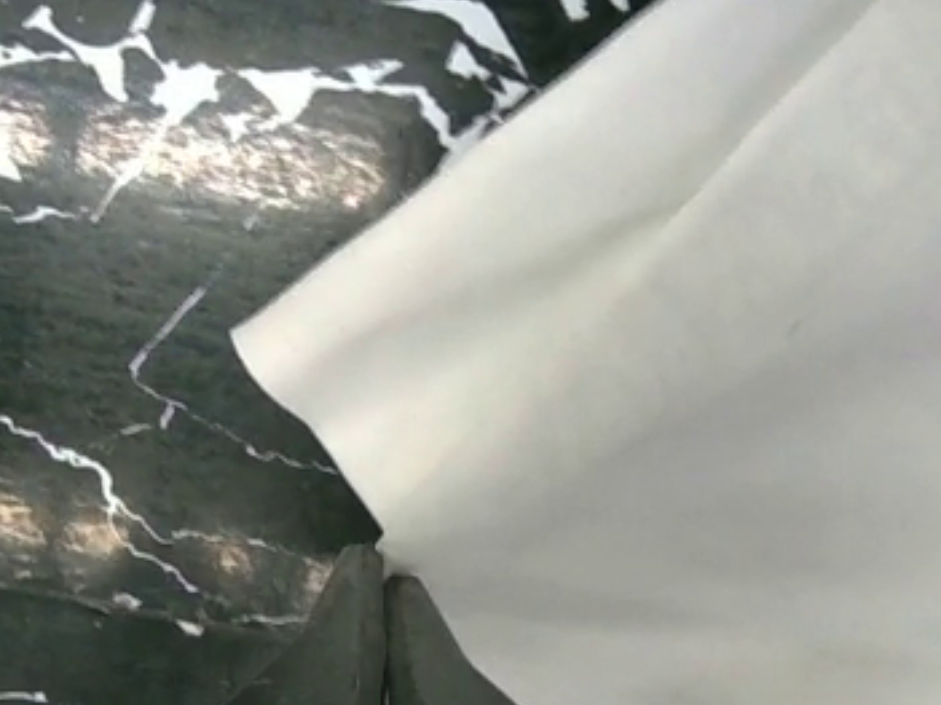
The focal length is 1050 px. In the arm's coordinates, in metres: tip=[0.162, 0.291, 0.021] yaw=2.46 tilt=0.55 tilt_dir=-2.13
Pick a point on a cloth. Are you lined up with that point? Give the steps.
Cloth: pixel (781, 398)
Spot straight below the gripper: (389, 565)
Error right in the picture: about 0.054 m
Error up in the picture: about 0.027 m
Picture right, in the arm's axes = (cos(yaw), sin(yaw)) = (cos(2.46), sin(2.46)) = (-0.777, 0.630)
Picture up, in the arm's axes = (-sin(yaw), cos(yaw)) = (-0.630, -0.777)
Move = error right * picture right + error up * picture up = 0.054 * (-0.777, 0.630) + 0.027 * (-0.630, -0.777) = (-0.059, 0.013) m
Target = tip + move = (0.162, 0.291) + (-0.059, 0.013) = (0.103, 0.304) m
Distance to move = sqrt((-0.059)^2 + 0.013^2) = 0.060 m
Lined up (within 0.02 m)? 0.060 >= 0.02, so no
